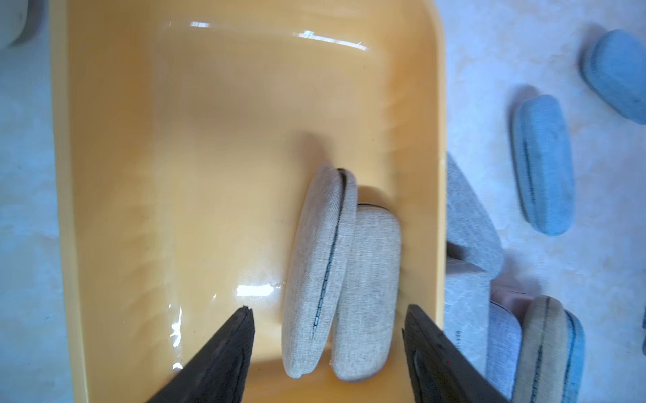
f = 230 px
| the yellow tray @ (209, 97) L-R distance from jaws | Left 99 millimetres |
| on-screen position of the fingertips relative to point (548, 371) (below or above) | Above |
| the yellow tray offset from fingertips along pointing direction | 148 millimetres |
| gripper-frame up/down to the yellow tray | Up 71 millimetres |
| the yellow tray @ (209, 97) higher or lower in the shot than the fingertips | Higher |
